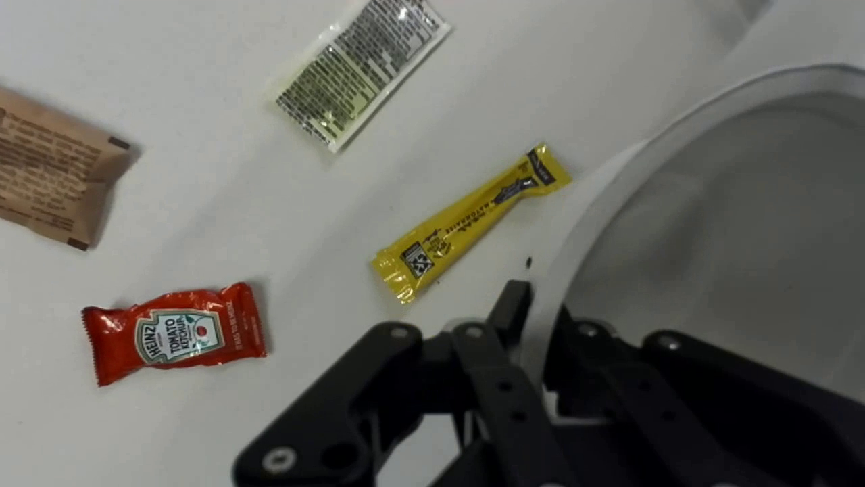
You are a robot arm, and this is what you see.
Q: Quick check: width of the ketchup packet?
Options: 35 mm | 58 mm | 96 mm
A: 35 mm
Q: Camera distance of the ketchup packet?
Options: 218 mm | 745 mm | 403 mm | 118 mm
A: 218 mm
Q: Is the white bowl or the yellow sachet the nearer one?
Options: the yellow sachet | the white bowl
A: the white bowl
